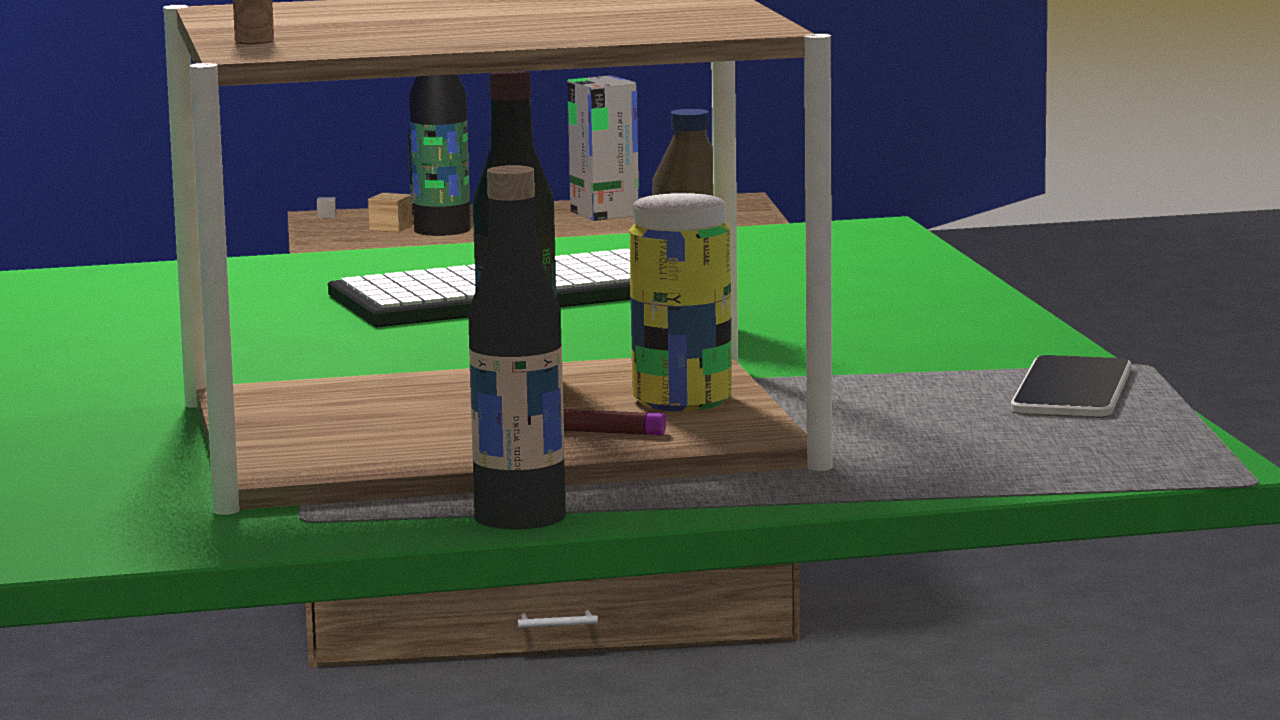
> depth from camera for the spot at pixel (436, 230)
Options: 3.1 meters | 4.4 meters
4.4 meters
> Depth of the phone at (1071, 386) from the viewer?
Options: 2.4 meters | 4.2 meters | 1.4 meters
2.4 meters
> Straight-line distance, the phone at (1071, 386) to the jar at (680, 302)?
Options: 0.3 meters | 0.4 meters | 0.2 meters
0.3 meters
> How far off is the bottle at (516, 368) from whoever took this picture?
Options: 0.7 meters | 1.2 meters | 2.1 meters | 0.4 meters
2.1 meters
